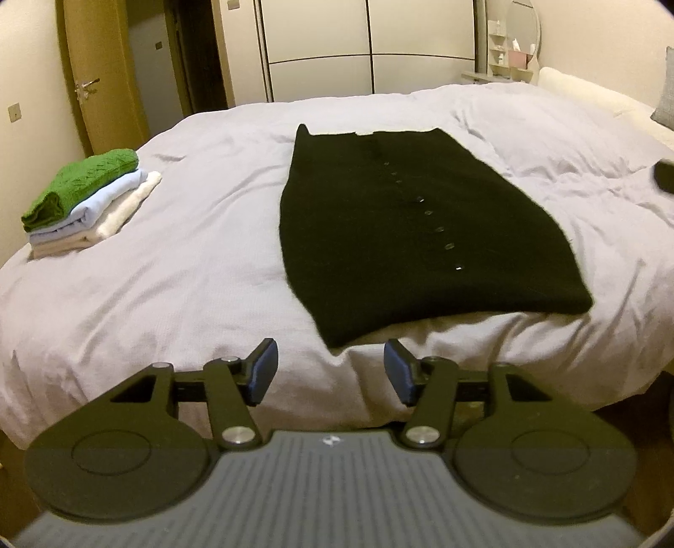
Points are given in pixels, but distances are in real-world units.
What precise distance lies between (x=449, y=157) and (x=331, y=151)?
0.258 metres

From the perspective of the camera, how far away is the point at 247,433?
6.1 centimetres

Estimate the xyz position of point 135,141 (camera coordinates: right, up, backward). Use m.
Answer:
(-1.485, 0.964, -1.881)

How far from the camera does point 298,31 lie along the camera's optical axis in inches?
69.56

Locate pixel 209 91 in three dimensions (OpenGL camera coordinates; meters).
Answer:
(-1.347, 1.967, -2.858)

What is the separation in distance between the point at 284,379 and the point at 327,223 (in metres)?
0.196

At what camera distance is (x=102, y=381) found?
0.833ft

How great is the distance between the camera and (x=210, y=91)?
112.71 inches

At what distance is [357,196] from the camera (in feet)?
1.397

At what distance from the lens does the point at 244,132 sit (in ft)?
2.677

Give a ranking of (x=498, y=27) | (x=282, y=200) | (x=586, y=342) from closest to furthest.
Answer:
(x=586, y=342), (x=282, y=200), (x=498, y=27)

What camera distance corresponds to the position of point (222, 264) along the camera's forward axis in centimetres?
38.3

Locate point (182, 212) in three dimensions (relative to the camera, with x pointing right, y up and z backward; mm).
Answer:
(-268, 102, -511)

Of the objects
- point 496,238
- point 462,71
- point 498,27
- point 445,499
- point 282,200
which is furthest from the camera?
point 462,71

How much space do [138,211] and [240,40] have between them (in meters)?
1.927

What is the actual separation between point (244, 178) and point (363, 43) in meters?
1.997

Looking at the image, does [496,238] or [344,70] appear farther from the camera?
[344,70]

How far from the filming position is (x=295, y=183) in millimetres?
501

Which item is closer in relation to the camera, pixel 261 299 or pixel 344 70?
pixel 261 299

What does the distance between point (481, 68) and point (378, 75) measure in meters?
0.887

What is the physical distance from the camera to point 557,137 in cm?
62.0

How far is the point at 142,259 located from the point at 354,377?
34.6cm

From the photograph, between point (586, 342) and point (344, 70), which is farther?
point (344, 70)
